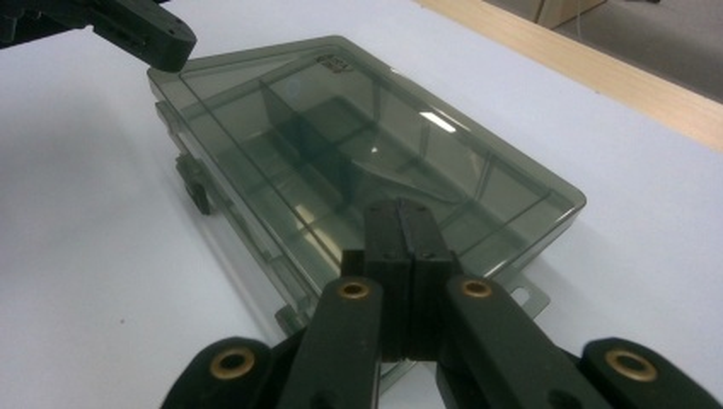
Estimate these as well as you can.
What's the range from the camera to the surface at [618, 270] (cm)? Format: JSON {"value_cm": 20.4}
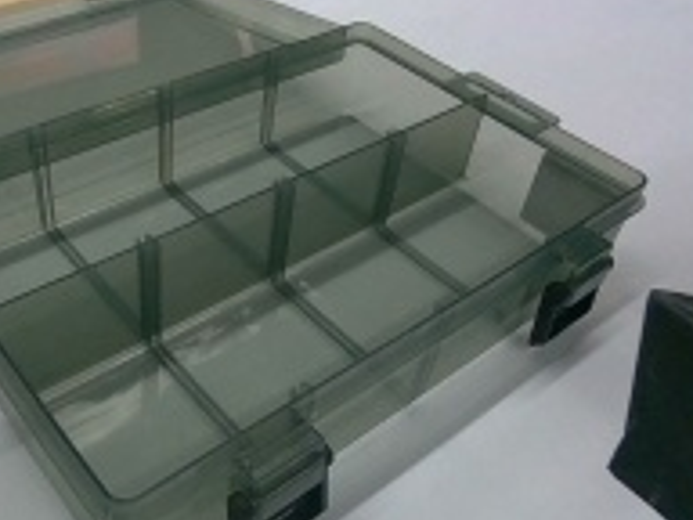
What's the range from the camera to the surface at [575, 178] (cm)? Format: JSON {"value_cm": 27.4}
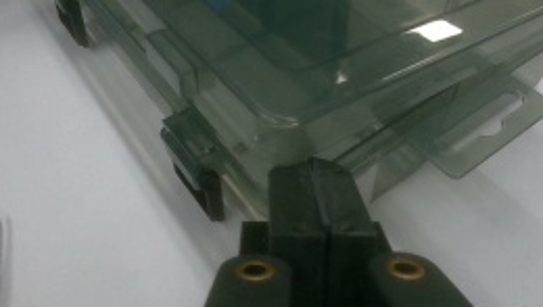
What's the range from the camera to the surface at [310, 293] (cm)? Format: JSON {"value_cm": 7.7}
